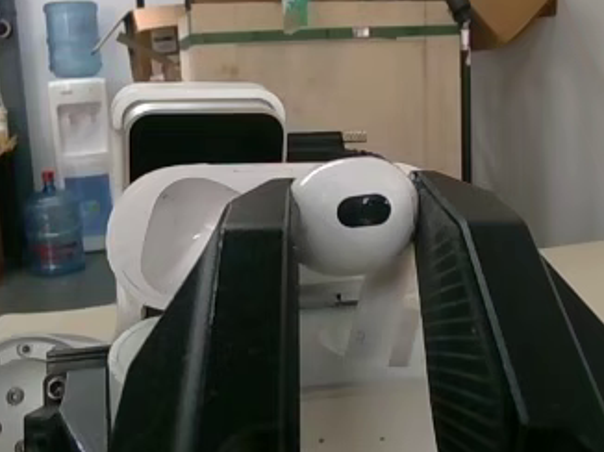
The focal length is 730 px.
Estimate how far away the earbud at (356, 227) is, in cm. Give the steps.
Actual size ≈ 1.5 cm
Opposite edges: (351, 160), (360, 273)
Size in the image = sqrt((360 - 351)^2 + (273 - 160)^2) = 113 px
Distance from the camera = focal length * actual size / size in the image = 730 * 1.5 / 113 = 9.7 cm
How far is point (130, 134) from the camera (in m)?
0.187
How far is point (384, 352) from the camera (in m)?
0.110
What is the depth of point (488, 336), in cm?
6.4
